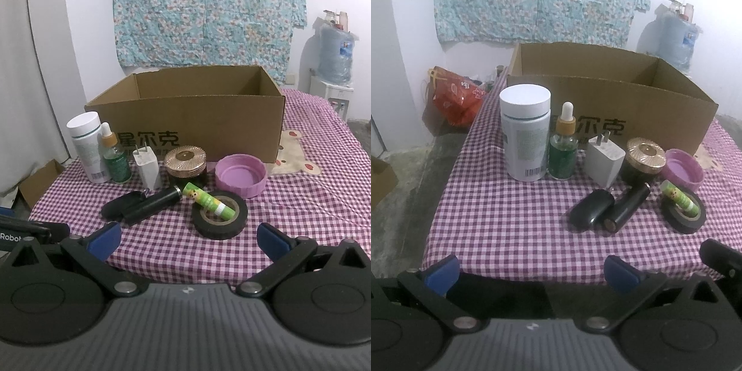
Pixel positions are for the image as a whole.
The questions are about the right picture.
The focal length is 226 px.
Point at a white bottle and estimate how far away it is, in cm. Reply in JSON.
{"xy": [525, 132], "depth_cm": 22.0}
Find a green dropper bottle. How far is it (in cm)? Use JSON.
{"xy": [563, 144], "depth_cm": 24.2}
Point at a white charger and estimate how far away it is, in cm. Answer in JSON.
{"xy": [605, 162], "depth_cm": 25.1}
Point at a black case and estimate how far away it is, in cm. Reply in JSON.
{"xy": [589, 209], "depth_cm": 23.5}
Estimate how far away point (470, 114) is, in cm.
104.5
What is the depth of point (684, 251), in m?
0.217
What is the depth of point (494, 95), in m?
0.439
